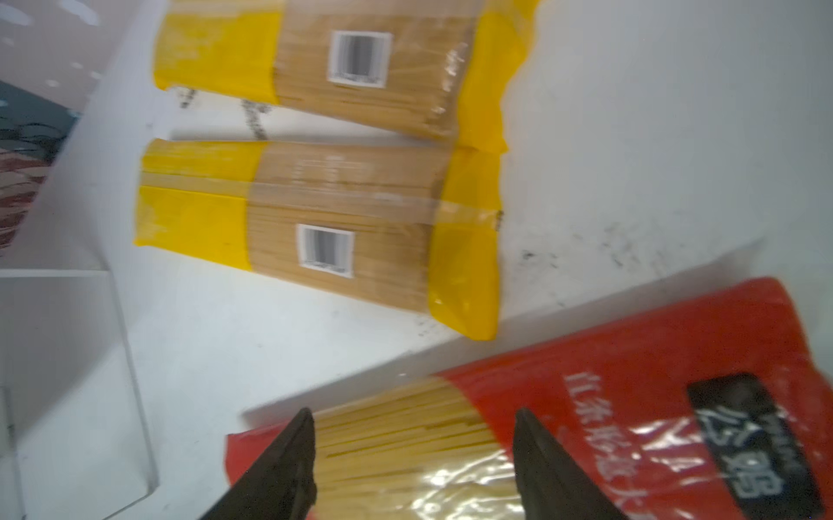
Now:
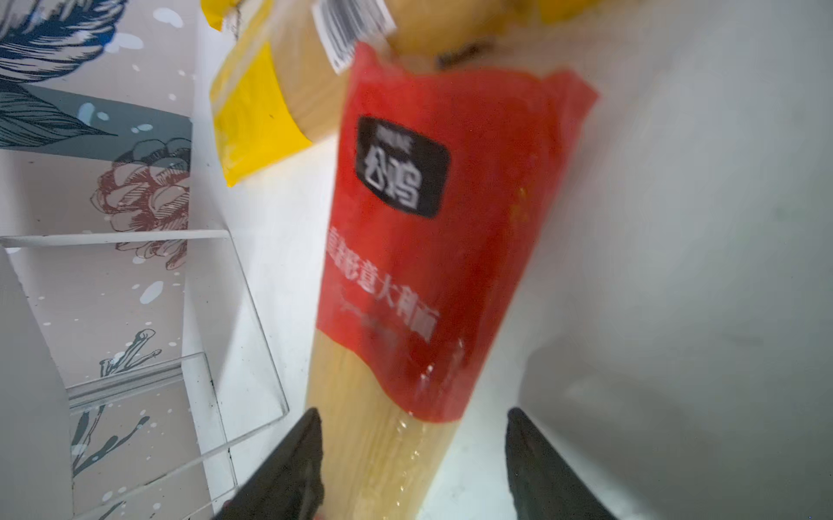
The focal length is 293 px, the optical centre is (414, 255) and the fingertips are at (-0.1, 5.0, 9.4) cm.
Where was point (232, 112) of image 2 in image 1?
[176, 203]
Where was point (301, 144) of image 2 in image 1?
[242, 266]
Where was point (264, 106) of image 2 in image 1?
[221, 232]
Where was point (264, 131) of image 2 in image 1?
[212, 246]
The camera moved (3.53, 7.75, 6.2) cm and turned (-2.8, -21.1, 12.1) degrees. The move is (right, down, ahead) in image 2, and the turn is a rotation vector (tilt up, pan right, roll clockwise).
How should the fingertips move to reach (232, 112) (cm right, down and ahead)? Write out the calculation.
In image 1: (176, 203)
Lens distortion: small
Corrected for the turn = (176, 203) rotated by (2.8, 21.1, -12.1) degrees = (312, 231)
Disparity in y = 231 - 112 = 119 px
Pixels from centre = 231 - 255 = -24 px
Depth = (focal length * move down - pixels from centre * move ahead) / disparity = (293 * 7.75 - (-24) * 6.2) / 119 = (2270.75 - (-148.8)) / 119 = 2419.55 / 119 = 20.3 cm
Right of the camera ≈ -12.7 cm
Down from the camera ≈ -9.4 cm
Offset = (right, down, depth) - fingertips = (-12.7, -9.4, 20.3) - (-0.1, 5.0, 9.4) = (-12.6, -14.4, 10.9) cm
Between the fingers? no
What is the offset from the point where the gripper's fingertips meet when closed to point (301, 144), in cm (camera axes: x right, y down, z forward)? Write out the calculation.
In image 1: (242, 266)
Lens distortion: small
Corrected for the turn = (242, 266) rotated by (2.8, 21.1, -12.1) degrees = (369, 272)
Disparity in y = 272 - 144 = 128 px
Pixels from centre = 272 - 255 = 17 px
Depth = (focal length * move down - pixels from centre * move ahead) / disparity = (293 * 7.75 - 17 * 6.2) / 128 = (2270.75 - 105.4) / 128 = 2165.35 / 128 = 16.9 cm
Right of the camera ≈ -6.5 cm
Down from the camera ≈ -6.0 cm
Offset = (right, down, depth) - fingertips = (-6.5, -6.0, 16.9) - (-0.1, 5.0, 9.4) = (-6.4, -11.0, 7.5) cm
Between the fingers? no
